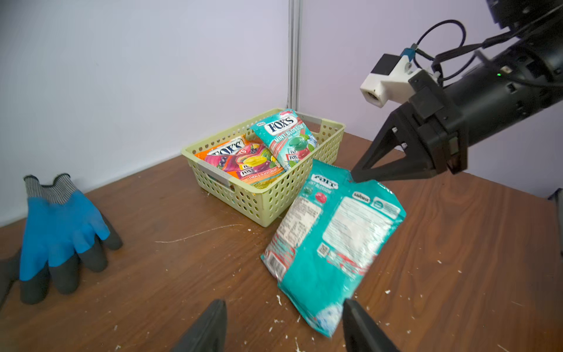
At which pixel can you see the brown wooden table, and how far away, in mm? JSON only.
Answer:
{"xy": [170, 232], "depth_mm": 334}

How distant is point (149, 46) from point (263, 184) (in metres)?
0.371

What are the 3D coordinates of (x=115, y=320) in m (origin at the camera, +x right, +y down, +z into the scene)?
(-0.201, 0.145, 0.237)

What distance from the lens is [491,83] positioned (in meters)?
0.159

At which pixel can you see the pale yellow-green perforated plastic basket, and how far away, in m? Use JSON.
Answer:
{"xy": [264, 206], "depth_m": 0.307}

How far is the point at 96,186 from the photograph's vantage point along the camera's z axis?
1.464 feet

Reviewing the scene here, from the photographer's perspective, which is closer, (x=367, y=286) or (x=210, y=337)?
(x=210, y=337)

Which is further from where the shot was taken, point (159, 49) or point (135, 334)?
point (159, 49)

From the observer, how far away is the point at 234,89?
1.960ft

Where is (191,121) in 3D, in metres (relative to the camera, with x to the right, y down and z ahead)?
(-0.251, -0.181, 0.547)

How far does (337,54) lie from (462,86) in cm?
51.7

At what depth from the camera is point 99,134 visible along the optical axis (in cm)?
42.4

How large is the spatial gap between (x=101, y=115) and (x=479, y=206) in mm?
776

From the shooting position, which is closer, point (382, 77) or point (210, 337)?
point (210, 337)

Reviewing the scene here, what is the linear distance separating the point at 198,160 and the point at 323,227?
24.2cm

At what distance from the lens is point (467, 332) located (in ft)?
0.735

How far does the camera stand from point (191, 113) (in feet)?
1.761

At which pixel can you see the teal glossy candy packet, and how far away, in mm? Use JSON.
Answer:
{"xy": [335, 241], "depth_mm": 233}

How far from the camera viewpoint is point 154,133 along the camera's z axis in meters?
0.496

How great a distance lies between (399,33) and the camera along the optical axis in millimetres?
473
